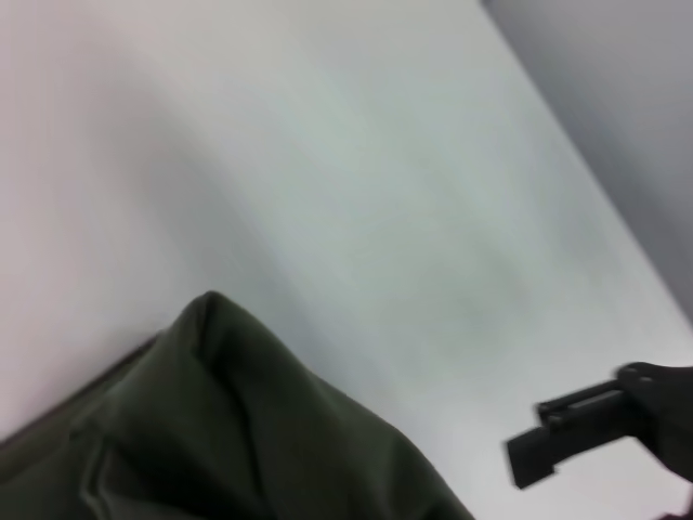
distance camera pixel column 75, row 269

It's about 27.4 centimetres away.

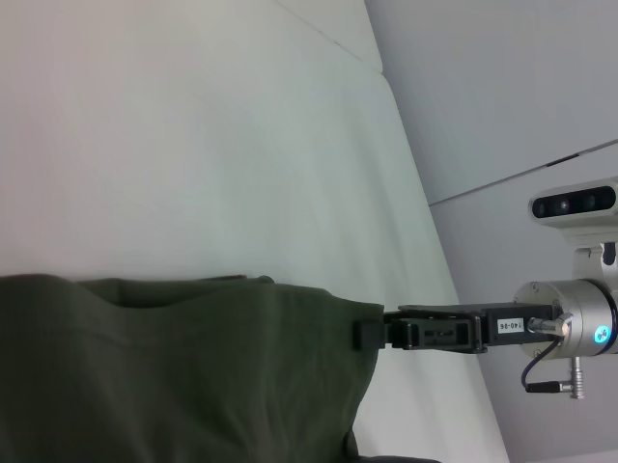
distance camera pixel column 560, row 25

It's about 75.1 centimetres away.

